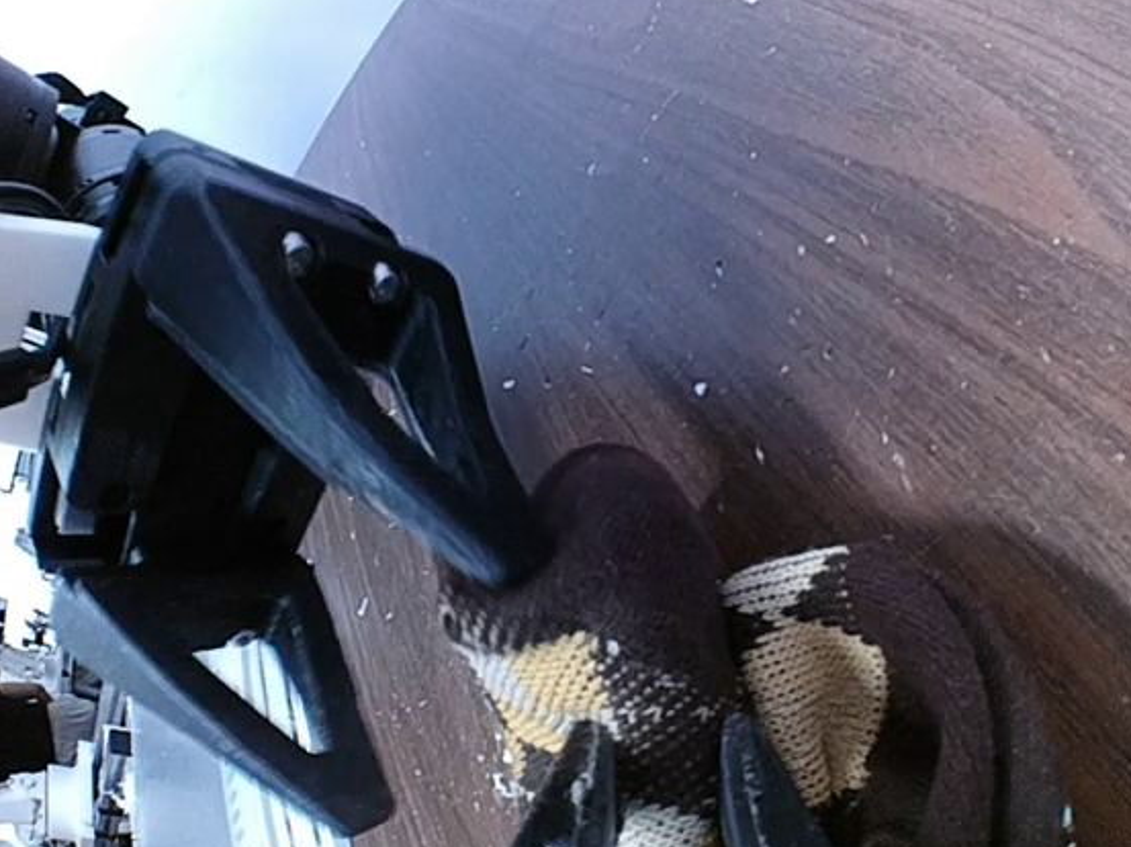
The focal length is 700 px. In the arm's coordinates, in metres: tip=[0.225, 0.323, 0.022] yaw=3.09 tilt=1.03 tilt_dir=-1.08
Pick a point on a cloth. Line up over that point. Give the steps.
Cloth: at (892, 700)
Going straight down, the gripper lands at: (762, 734)
Error right in the picture ≈ 0.027 m
Error up in the picture ≈ 0.005 m
Picture right, in the arm's axes = (cos(yaw), sin(yaw)) = (cos(3.09), sin(3.09)) = (-0.999, 0.052)
Picture up, in the arm's axes = (-sin(yaw), cos(yaw)) = (-0.052, -0.999)
Move = error right * picture right + error up * picture up = 0.027 * (-0.999, 0.052) + 0.005 * (-0.052, -0.999) = (-0.027, -0.004) m
Goal = tip + move = (0.225, 0.323) + (-0.027, -0.004) = (0.198, 0.319) m
Length of the move = sqrt((-0.027)^2 + (-0.004)^2) = 0.027 m
Lined up before moving (within 0.02 m)? 0.027 >= 0.02, so no
